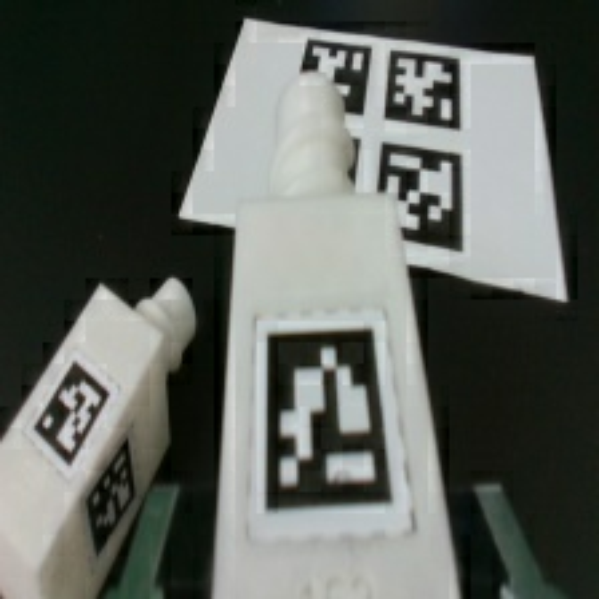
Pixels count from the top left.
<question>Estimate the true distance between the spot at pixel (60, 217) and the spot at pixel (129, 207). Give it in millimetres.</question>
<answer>41 millimetres</answer>
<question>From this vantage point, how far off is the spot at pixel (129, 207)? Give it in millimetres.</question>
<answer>253 millimetres</answer>
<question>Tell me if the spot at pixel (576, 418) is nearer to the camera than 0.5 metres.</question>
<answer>yes</answer>
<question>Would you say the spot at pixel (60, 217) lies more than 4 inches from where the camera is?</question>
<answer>yes</answer>
